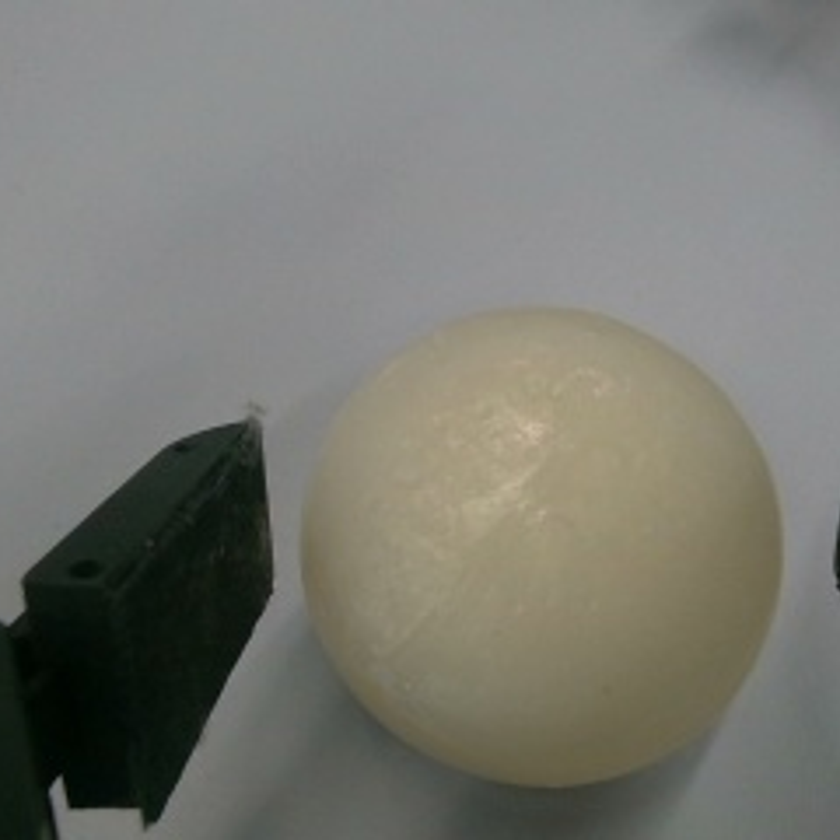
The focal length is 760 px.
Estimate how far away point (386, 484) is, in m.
0.100
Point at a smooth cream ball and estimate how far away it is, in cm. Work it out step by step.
Pixel: (540, 530)
Edges: (323, 458), (761, 634)
Span in the image = √((761 - 323)² + (634 - 458)²) = 472 px
True span ≈ 6.2 cm
Depth = focal length × true span / span in the image = 760 × 6.2 / 472 = 10.0 cm
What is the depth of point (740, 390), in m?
0.148
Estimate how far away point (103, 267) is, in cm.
15.6
